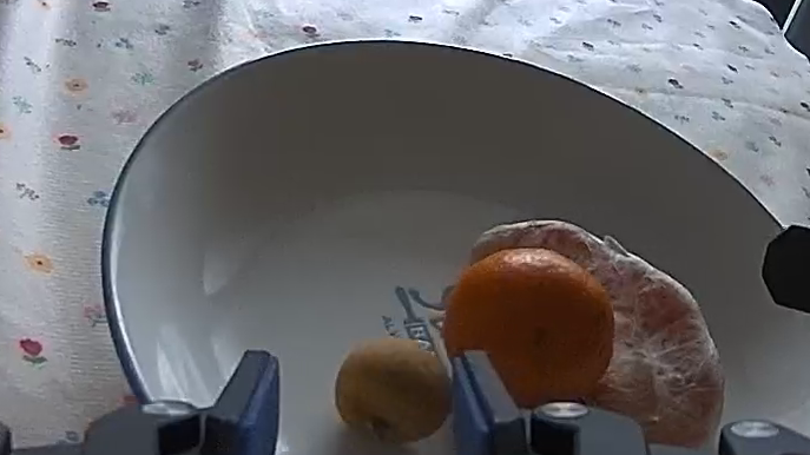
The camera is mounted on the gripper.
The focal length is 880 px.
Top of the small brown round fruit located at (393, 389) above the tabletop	2.6 cm.
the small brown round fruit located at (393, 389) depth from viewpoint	20.0 cm.
